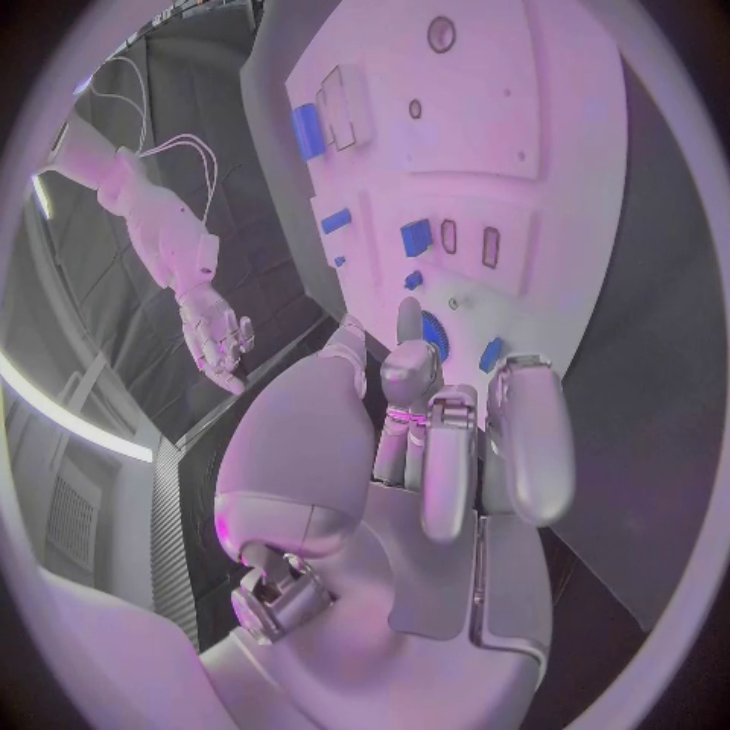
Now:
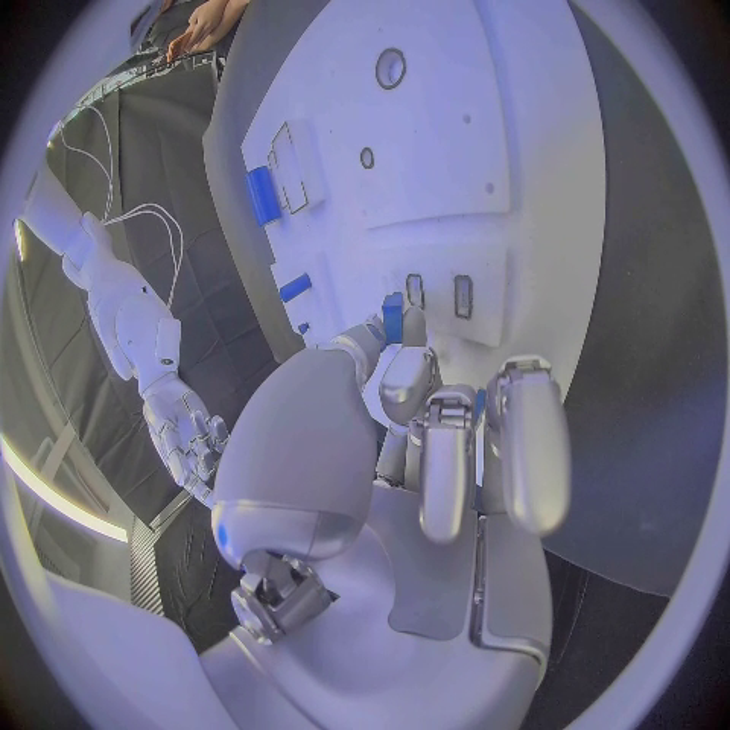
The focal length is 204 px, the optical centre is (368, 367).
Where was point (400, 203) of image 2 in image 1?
[442, 154]
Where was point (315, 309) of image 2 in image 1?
[353, 243]
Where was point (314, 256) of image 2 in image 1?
[356, 192]
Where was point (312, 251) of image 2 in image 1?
[355, 188]
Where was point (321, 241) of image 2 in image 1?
[365, 179]
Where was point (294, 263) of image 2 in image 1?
[335, 198]
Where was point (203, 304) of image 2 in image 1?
[236, 236]
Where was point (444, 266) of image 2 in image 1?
[477, 217]
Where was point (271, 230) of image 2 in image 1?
[314, 165]
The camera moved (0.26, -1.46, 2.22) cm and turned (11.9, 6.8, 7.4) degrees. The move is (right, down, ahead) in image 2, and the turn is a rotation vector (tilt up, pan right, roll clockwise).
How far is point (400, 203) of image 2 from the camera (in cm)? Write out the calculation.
Match in image 1: (442, 154)
Lens distortion: too large to triangulate
Depth by eye ≈ 11.8 cm
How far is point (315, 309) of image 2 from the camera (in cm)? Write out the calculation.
Match in image 1: (353, 243)
Lens distortion: too large to triangulate
Depth by eye ≈ 26.2 cm
